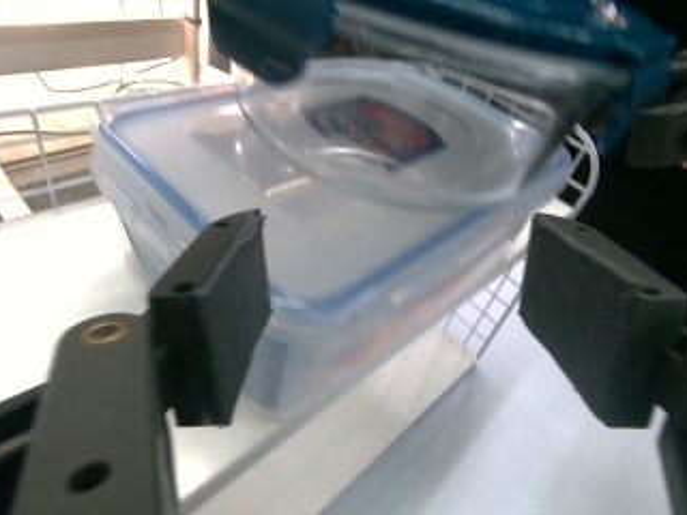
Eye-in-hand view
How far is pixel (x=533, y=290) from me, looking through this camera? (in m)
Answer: 0.112
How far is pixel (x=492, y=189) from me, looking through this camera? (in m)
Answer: 0.202
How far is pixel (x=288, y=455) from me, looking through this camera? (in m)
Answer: 0.349
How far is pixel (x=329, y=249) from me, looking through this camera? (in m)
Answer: 0.162
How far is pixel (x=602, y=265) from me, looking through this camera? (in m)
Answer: 0.083
